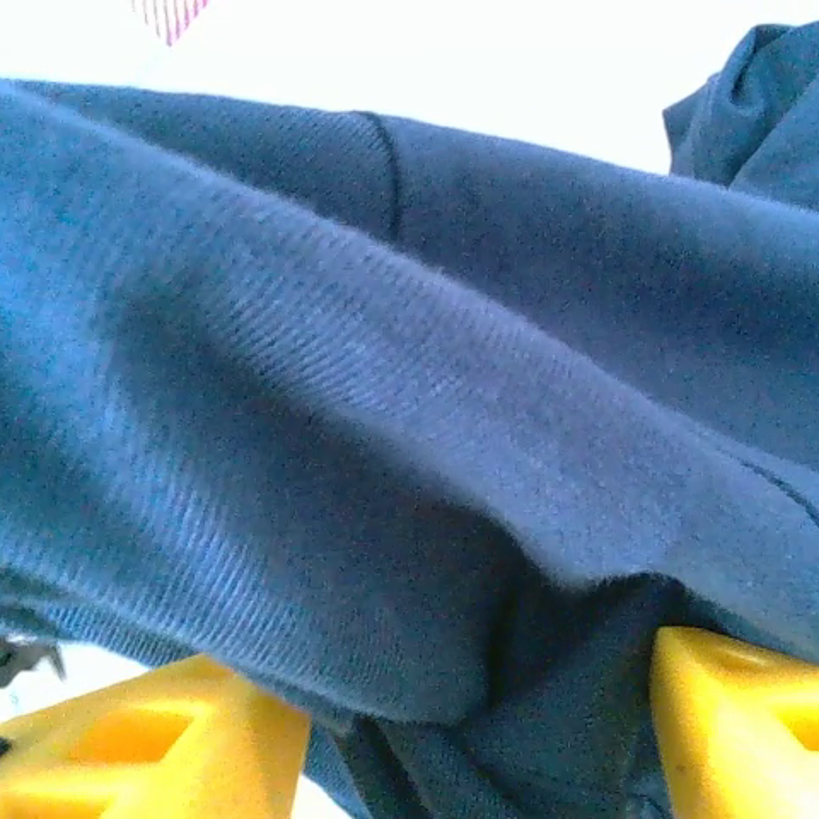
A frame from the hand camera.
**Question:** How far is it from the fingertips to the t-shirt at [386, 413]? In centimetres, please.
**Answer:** About 4.6 centimetres.

